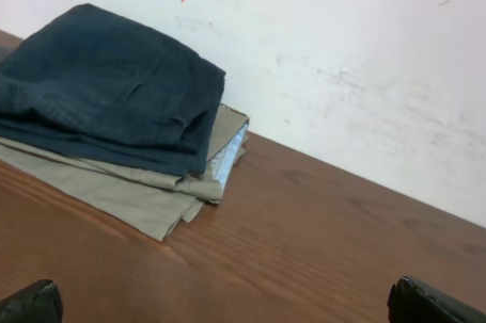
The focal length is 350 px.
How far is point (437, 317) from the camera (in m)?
0.075
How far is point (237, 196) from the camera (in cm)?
44.1
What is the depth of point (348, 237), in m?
0.451
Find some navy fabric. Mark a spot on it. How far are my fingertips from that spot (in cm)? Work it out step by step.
Where the fingertips would meet: at (223, 296), depth ≈ 9.5 cm
Navy fabric: at (102, 93), depth ≈ 41.0 cm
Ahead = object depth - fingertip depth = 41.0 - 9.5 = 31.5 cm
Right of the fingertips ≈ -14.7 cm
Down from the fingertips ≈ -13.0 cm
Distance = √(ahead² + right² + down²) = √(31.5² + (-14.7)² + (-13.0)²) = 37.1 cm
